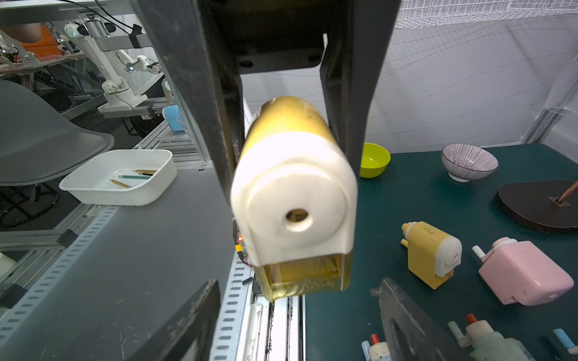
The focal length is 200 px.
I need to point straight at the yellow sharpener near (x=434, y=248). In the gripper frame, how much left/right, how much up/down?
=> Right: 20.3 centimetres, down: 13.9 centimetres.
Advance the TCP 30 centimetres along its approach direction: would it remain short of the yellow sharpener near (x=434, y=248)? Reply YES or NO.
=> NO.
